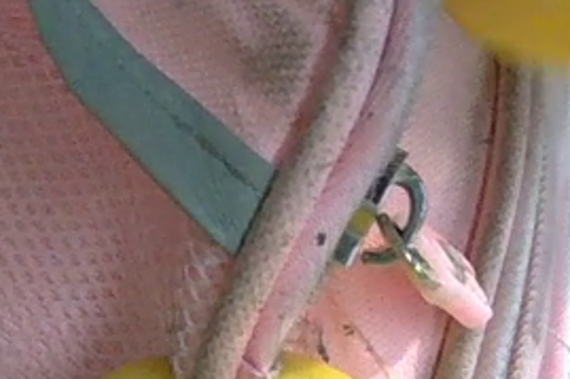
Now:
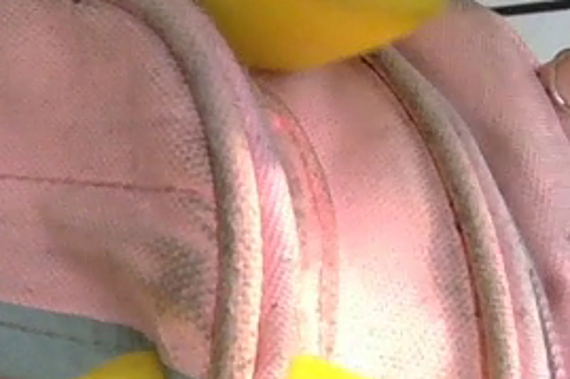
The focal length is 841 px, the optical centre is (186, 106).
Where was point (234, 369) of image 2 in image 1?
[306, 177]
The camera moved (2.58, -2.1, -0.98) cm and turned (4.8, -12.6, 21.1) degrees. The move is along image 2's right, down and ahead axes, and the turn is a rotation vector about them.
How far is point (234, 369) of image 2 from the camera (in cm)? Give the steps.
Same point in image 1: (306, 177)
Lens distortion: small
Without the rotation = (306, 177) rotated by (-4.8, 12.6, -21.1) degrees = (535, 167)
Shift in x = 535 − 234 = 301 px
Pixels from centre = 535 − 186 = 349 px
Depth = (focal length × move right − pixels from centre × move ahead) / shift = (841 × 2.58 − 349 × (-0.98)) / 301 = (2169.78 − (-342.02)) / 301 = 2511.8 / 301 = 8.3 cm
